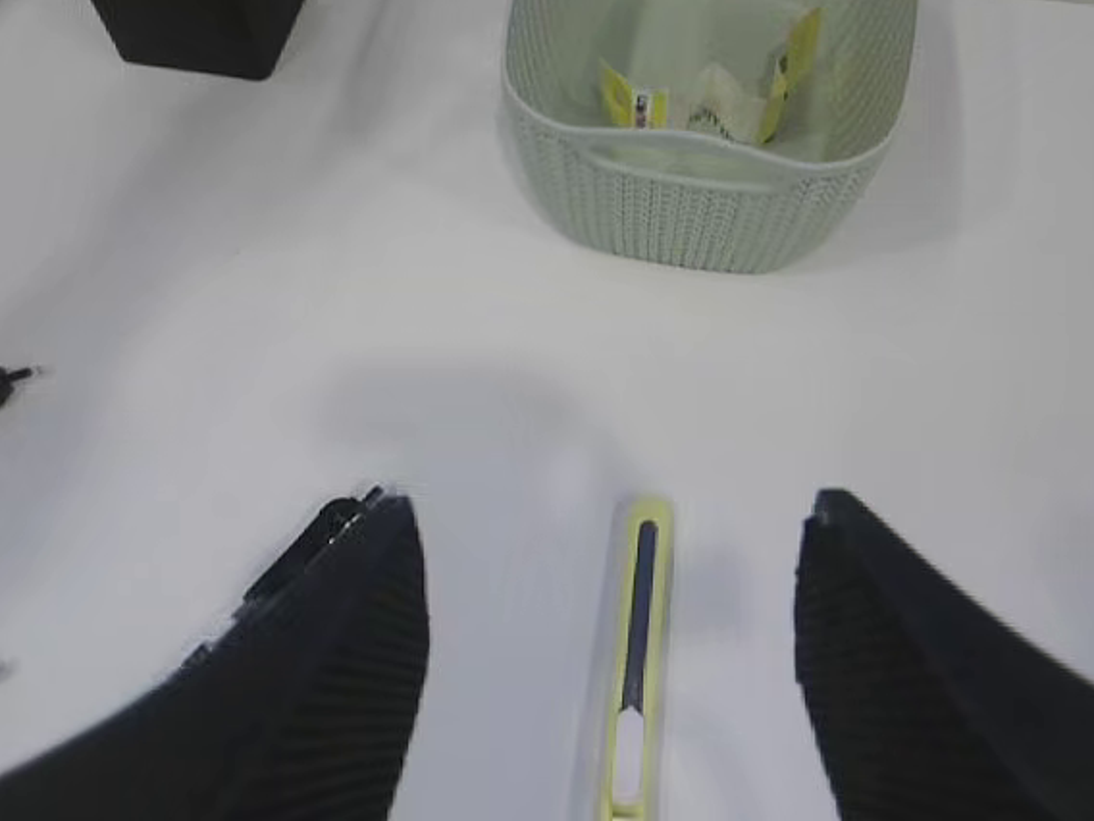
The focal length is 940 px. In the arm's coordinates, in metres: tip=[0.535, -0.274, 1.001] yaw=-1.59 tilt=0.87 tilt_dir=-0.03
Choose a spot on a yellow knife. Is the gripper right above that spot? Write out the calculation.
Yellow knife: at (636, 650)
Spot straight below the gripper: (583, 680)
Error right in the picture ≈ 0.018 m
Error up in the picture ≈ 0.008 m
Picture right, in the arm's axes = (cos(yaw), sin(yaw)) = (cos(-1.59), sin(-1.59)) = (-0.019, -1.000)
Picture up, in the arm's axes = (-sin(yaw), cos(yaw)) = (1.000, -0.019)
Move = error right × picture right + error up × picture up = 0.018 × (-0.019, -1.000) + 0.008 × (1.000, -0.019) = (0.008, -0.018) m
Goal = tip + move = (0.535, -0.274) + (0.008, -0.018) = (0.543, -0.292) m
Length of the move = √(0.008² + (-0.018)²) = 0.01970 m
Lined up (within 0.02 m)? 0.01970 < 0.02, so yes
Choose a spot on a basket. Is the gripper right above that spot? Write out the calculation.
Basket: at (709, 185)
Spot straight below the gripper: (583, 680)
Error right in the picture ≈ 0.044 m
Error up in the picture ≈ 0.160 m
Picture right, in the arm's axes = (cos(yaw), sin(yaw)) = (cos(-1.59), sin(-1.59)) = (-0.019, -1.000)
Picture up, in the arm's axes = (-sin(yaw), cos(yaw)) = (1.000, -0.019)
Move = error right × picture right + error up × picture up = 0.044 × (-0.019, -1.000) + 0.160 × (1.000, -0.019) = (0.159, -0.047) m
Goal = tip + move = (0.535, -0.274) + (0.159, -0.047) = (0.694, -0.321) m
Length of the move = √(0.159² + (-0.047)²) = 0.166 m
Lined up (within 0.02 m)? 0.166 ≥ 0.02, so no
